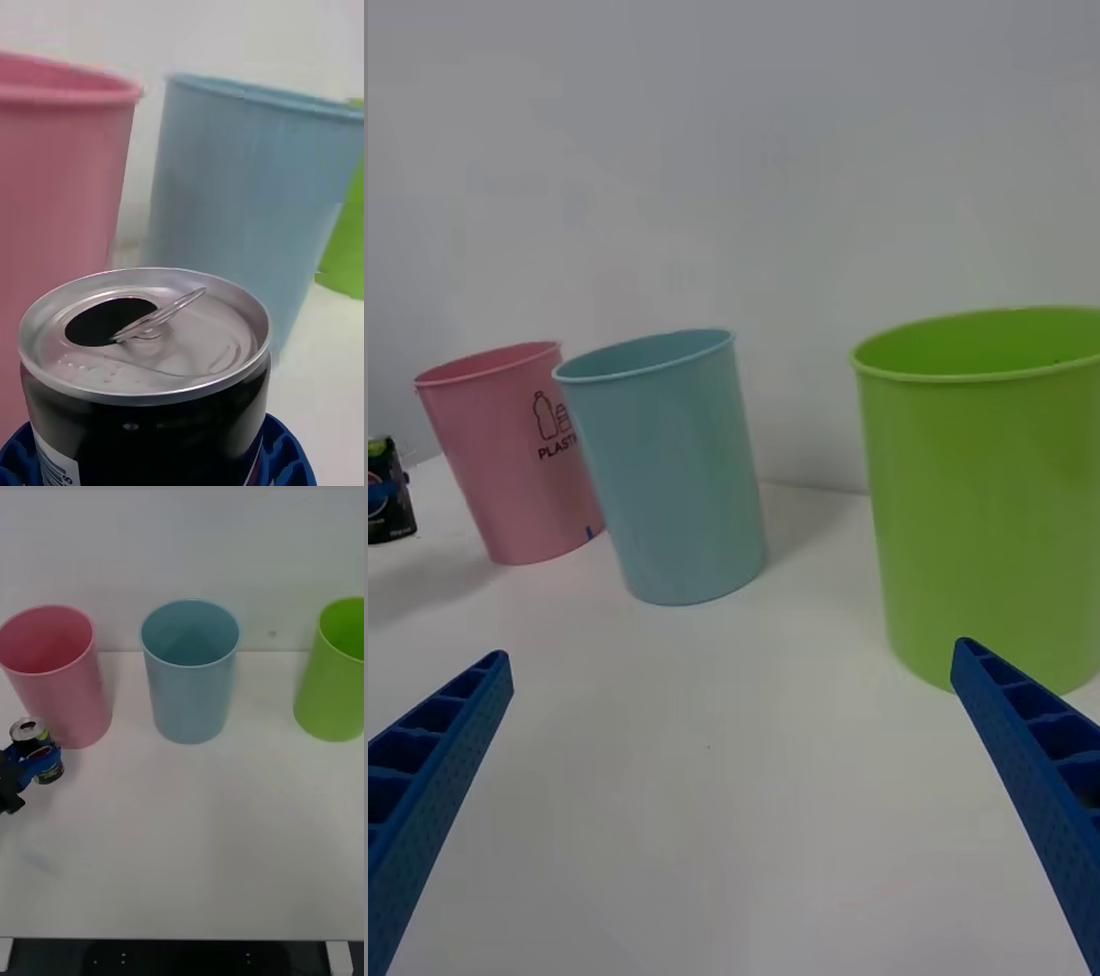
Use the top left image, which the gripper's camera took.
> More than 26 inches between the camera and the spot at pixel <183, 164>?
nope
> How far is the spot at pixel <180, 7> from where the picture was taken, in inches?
around 18.6 inches
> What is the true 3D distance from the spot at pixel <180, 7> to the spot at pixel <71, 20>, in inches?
around 5.0 inches
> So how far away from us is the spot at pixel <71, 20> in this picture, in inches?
around 16.0 inches
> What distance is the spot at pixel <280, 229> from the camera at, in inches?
around 12.3 inches
